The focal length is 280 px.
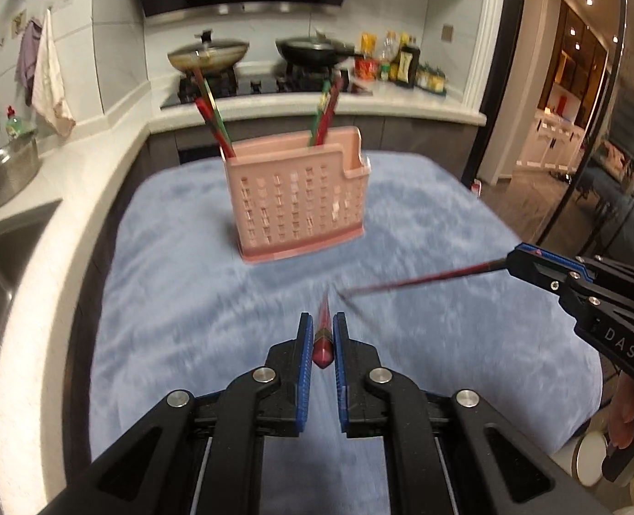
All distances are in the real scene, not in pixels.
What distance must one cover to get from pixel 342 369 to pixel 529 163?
3.701 meters

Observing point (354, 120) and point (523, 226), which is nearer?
point (354, 120)

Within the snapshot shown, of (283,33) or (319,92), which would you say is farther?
(283,33)

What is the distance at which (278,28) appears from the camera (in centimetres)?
99.6

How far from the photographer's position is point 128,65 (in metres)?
0.714

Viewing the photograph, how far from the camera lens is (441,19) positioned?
974 millimetres

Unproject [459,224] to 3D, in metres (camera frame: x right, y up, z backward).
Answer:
(0.251, 0.057, -0.450)

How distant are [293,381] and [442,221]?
44.4cm

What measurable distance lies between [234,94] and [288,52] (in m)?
0.291

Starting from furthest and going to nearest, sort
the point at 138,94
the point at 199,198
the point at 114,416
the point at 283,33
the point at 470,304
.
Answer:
the point at 283,33 > the point at 138,94 > the point at 199,198 > the point at 470,304 > the point at 114,416

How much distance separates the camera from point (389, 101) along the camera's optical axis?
884 millimetres

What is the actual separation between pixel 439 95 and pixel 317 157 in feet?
4.008

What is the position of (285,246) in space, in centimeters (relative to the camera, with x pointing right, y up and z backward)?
(-4.2, 1.5, -38.0)

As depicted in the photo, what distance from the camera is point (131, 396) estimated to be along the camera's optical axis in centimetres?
22.6

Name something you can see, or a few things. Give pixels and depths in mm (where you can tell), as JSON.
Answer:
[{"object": "pink slotted utensil holder", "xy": [299, 205], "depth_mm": 344}, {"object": "blue cloth", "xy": [184, 293], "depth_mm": 332}, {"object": "red chopstick", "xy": [324, 343]}, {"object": "curved glass partition", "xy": [619, 132]}, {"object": "steel pot", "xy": [8, 169]}]

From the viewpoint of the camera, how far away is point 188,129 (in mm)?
738

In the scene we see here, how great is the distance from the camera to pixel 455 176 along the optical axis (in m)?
1.222

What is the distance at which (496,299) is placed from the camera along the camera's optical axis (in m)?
0.342
